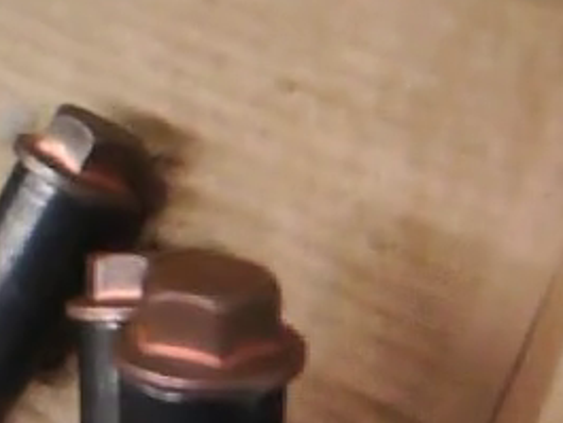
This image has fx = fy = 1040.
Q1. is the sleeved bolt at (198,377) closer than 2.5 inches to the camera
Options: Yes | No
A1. No

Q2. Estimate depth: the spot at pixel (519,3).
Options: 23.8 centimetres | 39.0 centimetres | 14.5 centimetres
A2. 14.5 centimetres

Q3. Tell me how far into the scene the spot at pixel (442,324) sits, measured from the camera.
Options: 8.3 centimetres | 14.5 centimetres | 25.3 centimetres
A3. 14.5 centimetres

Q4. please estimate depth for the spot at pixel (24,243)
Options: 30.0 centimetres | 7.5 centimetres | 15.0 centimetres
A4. 15.0 centimetres

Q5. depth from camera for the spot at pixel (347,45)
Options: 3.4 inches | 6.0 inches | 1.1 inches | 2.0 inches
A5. 6.0 inches

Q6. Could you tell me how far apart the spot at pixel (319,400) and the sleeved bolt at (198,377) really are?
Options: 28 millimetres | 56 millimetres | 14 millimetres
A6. 56 millimetres

